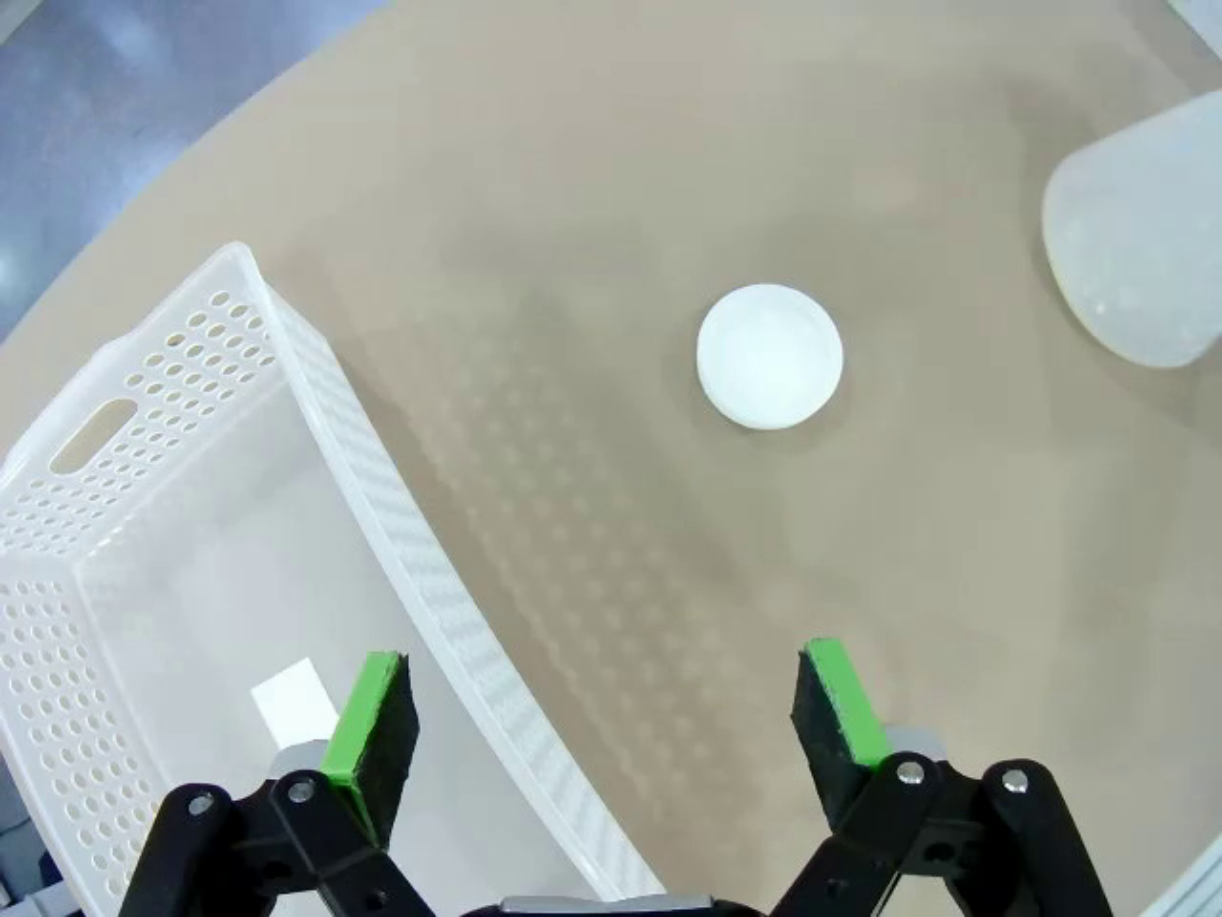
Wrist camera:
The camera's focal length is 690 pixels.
For a 1 inch opening, is the stopper narrow enough?
a) No b) Yes
-> a) No
What depth would a depth sensor at the camera report for the stopper?
a) 4 inches b) 3 inches c) 10 inches d) 6 inches
-> c) 10 inches
